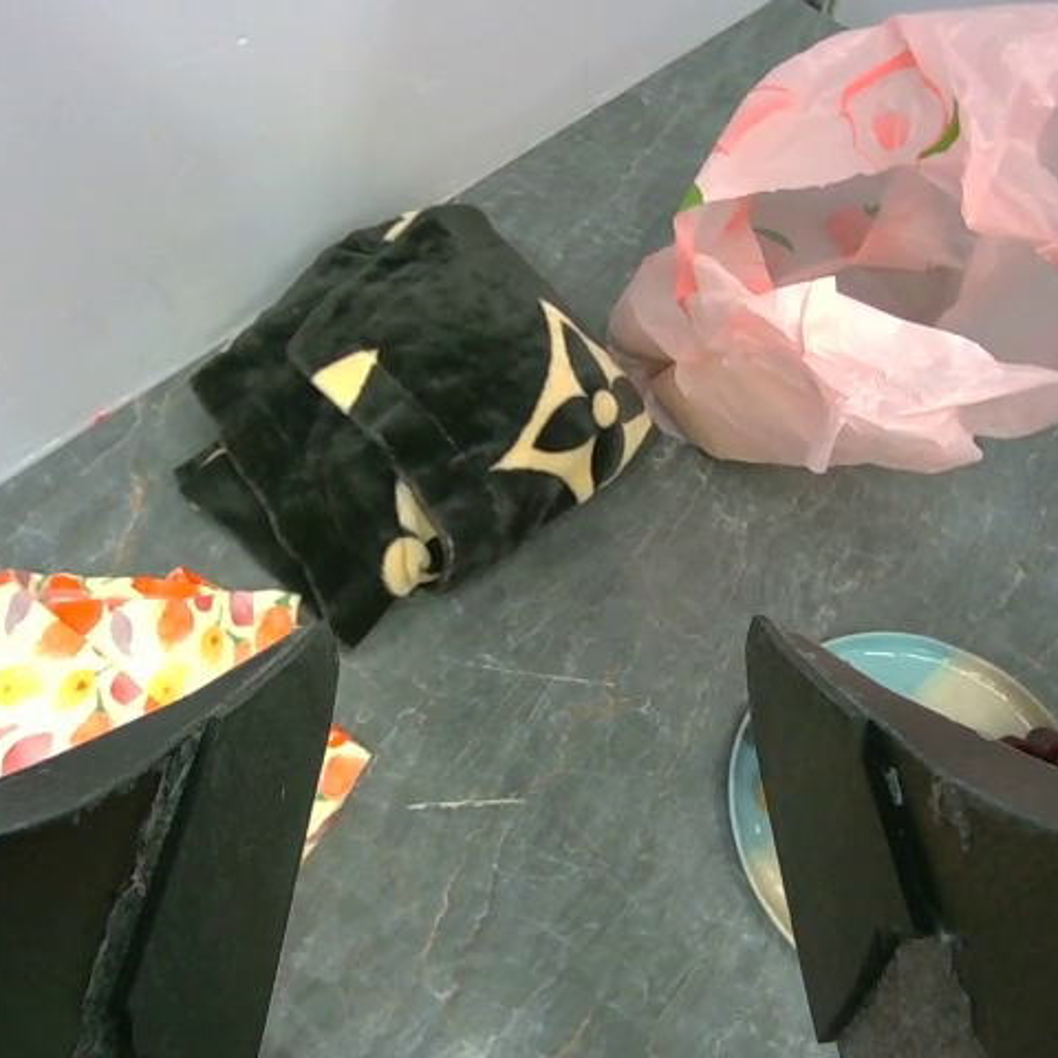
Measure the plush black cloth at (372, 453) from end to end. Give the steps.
True span ≈ 26.7 cm
Edges: (259, 560), (549, 289)
Apparent span = √((549 - 259)² + (560 - 289)²) = 397 px
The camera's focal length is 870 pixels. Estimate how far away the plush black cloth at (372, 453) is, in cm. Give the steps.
Distance from the camera = focal length · true span / apparent span = 870 · 26.7 / 397 = 58.5 cm
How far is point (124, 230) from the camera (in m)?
0.546
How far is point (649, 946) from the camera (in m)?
0.471
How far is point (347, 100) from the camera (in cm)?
59.2
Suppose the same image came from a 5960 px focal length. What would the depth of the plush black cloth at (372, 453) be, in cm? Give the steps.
Distance from the camera = focal length · true span / apparent span = 5960 · 26.7 / 397 = 400.8 cm
